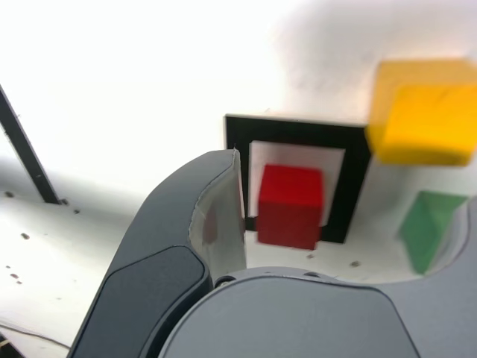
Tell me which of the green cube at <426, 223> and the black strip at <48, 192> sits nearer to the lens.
The green cube, by the look of it.
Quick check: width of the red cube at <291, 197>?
Just about 1.5 inches.
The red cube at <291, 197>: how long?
It's 2.1 inches long.
